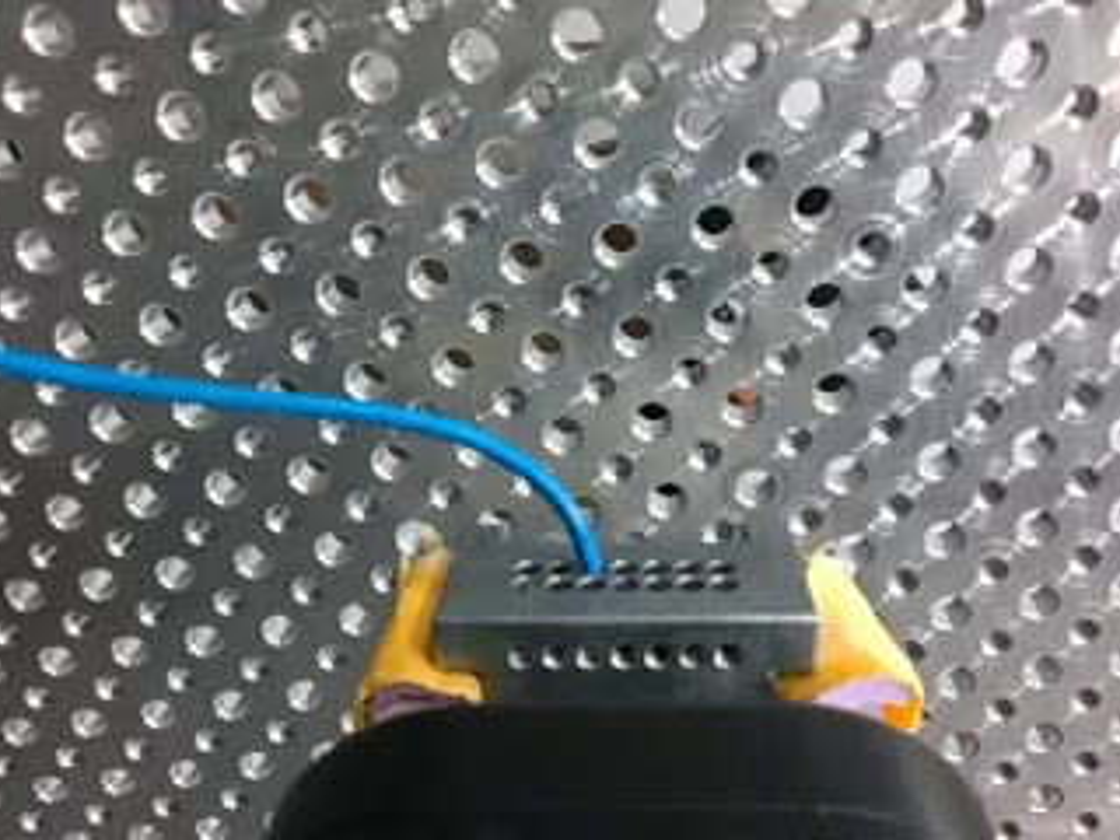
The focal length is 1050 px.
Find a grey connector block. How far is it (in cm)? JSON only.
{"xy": [680, 628], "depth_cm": 11.0}
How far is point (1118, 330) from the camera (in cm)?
21.8
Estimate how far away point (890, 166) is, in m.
0.206
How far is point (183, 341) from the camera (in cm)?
23.0
